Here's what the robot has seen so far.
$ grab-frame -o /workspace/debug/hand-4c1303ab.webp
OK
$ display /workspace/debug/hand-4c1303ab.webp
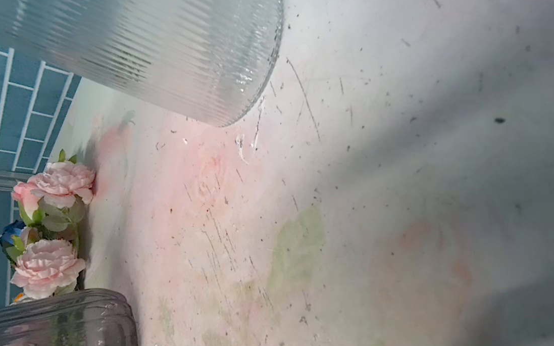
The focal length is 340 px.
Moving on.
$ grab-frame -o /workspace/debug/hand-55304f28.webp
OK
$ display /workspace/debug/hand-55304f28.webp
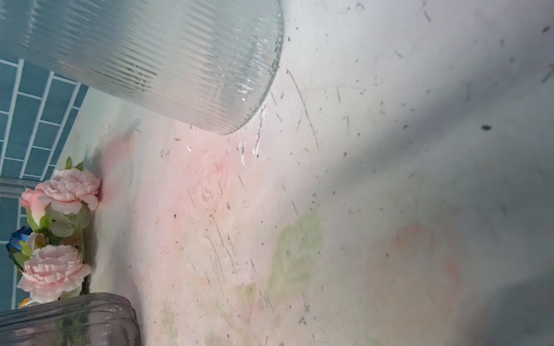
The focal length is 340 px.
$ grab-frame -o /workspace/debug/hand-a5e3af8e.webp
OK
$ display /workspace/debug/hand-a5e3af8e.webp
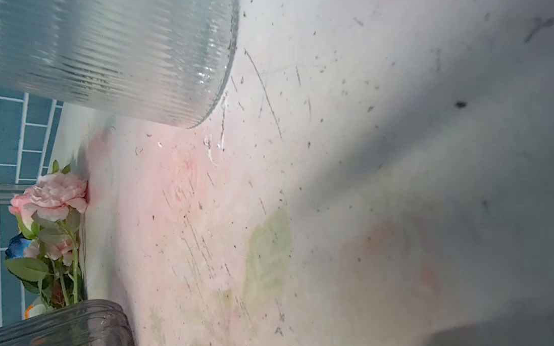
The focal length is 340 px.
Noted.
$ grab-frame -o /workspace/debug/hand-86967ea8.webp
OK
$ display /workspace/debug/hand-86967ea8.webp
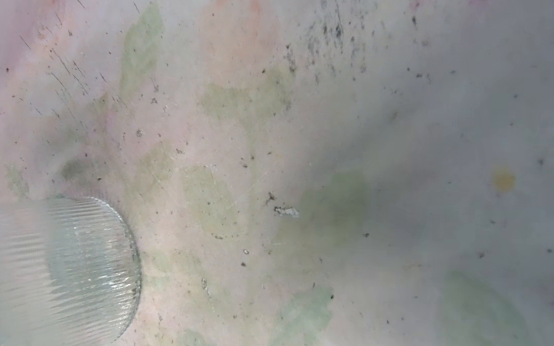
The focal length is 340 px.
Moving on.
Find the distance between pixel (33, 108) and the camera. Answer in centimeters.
23.8 cm
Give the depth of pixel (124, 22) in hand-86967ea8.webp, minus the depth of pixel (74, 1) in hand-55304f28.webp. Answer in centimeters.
5.1 cm
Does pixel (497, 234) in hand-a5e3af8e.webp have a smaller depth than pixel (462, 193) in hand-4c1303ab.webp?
yes
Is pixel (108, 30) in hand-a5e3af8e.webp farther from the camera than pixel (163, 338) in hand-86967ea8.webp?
no
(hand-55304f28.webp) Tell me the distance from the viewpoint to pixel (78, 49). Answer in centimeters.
16.2 cm
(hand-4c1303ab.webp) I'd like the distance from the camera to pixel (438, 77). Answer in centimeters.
12.9 cm
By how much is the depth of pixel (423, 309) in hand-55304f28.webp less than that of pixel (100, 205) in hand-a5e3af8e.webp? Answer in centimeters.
24.6 cm
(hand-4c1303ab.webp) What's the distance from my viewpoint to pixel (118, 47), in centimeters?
16.3 cm
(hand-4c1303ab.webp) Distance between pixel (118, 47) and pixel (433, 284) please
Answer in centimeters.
16.4 cm
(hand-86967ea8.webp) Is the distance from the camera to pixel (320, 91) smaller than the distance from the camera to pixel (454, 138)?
no
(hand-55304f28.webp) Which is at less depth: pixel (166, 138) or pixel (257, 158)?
pixel (257, 158)
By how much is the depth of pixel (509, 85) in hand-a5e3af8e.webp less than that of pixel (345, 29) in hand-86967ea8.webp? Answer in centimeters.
6.2 cm
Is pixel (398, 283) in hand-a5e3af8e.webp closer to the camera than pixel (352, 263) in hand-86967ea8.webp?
yes
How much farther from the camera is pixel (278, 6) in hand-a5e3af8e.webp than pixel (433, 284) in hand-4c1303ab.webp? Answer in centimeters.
3.8 cm
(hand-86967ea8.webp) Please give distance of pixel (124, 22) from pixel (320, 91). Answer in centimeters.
12.9 cm
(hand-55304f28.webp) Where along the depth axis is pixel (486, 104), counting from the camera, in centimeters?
12.0 cm
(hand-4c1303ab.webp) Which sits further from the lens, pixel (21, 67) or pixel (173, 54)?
pixel (21, 67)
